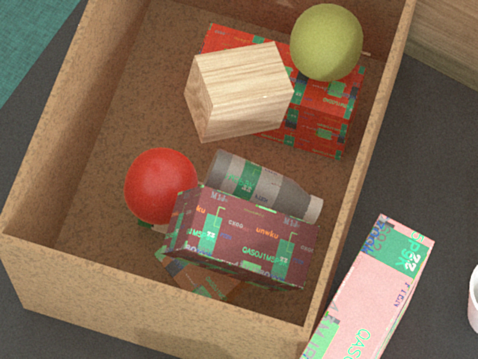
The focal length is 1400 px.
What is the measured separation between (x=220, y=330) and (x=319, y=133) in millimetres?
283

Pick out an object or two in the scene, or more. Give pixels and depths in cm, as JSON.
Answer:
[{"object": "bottle", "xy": [261, 186], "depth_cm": 141.6}]

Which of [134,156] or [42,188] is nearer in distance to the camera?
[42,188]

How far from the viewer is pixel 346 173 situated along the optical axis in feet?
4.99

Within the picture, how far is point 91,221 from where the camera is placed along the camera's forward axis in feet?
4.91

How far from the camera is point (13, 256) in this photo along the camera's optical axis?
1.29 metres

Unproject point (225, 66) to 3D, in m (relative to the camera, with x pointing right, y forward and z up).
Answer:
(-0.014, 1.368, 0.110)

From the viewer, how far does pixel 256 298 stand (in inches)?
57.76

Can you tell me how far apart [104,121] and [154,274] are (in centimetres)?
18.7

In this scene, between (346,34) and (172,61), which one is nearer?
(346,34)

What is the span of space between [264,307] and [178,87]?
27.1 centimetres

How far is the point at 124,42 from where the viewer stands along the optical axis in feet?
5.00

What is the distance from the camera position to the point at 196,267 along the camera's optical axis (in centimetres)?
140.0

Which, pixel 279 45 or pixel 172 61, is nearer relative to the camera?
pixel 279 45

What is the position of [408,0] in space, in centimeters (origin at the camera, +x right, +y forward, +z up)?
(16.4, 135.4, 17.4)

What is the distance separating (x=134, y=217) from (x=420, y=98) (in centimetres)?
34.7

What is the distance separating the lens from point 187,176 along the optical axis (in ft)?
4.53

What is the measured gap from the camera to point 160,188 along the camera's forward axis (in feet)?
4.48
